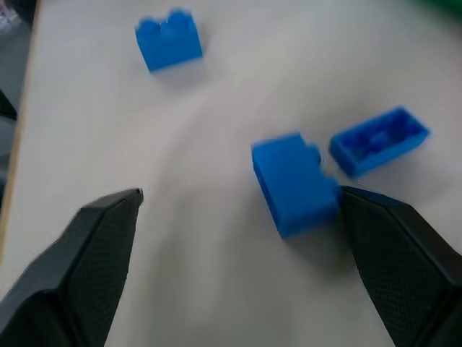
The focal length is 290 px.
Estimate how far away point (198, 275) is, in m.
0.101
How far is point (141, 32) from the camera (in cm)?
15.4
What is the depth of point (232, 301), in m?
0.095
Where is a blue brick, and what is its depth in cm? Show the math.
Location: (169, 41)
Opposite edges: (139, 47), (196, 30)
Size in pixels = √((196 - 139)² + (47 - 30)²) = 59 px
Real size ≈ 3.2 cm
Depth = focal length · real size / size in pixels = 290 · 3.2 / 59 = 15.7 cm
